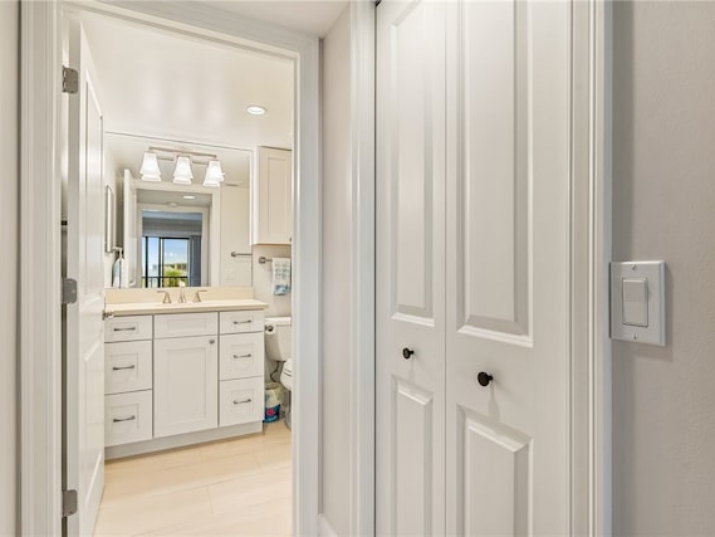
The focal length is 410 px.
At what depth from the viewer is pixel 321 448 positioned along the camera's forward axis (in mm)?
1654

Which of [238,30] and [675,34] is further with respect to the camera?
[238,30]

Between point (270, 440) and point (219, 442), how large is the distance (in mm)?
337

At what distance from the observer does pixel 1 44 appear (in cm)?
107

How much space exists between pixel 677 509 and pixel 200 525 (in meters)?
1.91

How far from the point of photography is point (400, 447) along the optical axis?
1226 millimetres

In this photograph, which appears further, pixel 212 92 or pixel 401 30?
pixel 212 92

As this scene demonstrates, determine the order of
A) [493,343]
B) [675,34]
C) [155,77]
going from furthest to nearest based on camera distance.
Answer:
[155,77] > [493,343] > [675,34]

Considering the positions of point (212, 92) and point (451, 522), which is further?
point (212, 92)

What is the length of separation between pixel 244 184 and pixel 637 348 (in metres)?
3.17

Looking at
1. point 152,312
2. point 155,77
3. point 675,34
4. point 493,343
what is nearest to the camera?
point 675,34

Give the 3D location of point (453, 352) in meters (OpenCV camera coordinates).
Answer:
(0.24, 0.21, 1.00)

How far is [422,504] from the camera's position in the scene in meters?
1.11

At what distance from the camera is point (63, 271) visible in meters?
1.42

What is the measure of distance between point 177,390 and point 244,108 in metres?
1.80

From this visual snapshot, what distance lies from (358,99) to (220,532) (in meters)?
1.86

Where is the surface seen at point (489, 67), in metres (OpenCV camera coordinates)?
(0.29, -0.44, 0.88)

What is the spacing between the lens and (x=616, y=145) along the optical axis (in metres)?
0.60

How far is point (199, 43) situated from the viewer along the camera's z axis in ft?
5.09

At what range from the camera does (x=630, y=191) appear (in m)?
0.58

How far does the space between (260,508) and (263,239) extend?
1878 millimetres

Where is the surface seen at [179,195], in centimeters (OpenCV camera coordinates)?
(-134, -55, 309)

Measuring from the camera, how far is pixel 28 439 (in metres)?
1.23
